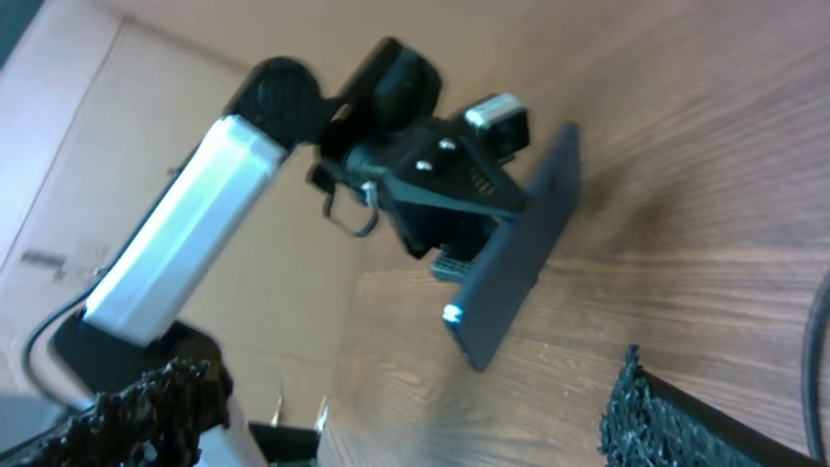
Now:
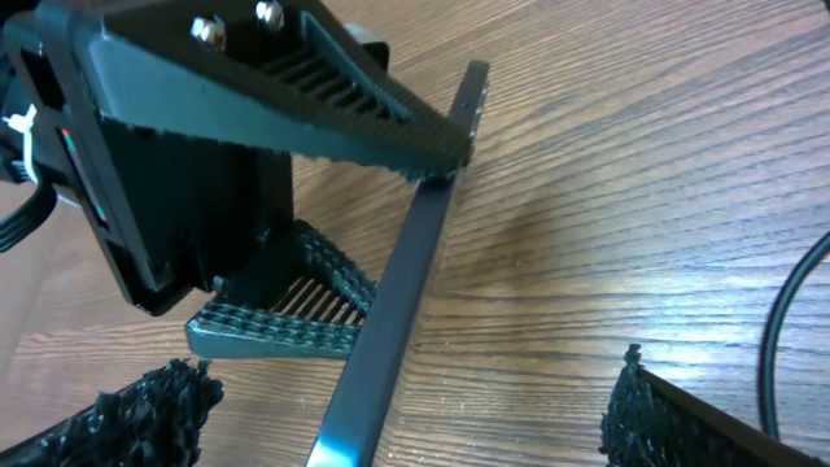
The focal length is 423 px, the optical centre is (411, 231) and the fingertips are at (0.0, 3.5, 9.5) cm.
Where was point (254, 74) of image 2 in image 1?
[441, 182]
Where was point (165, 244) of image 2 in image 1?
[419, 233]
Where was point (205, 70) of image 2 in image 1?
[424, 186]
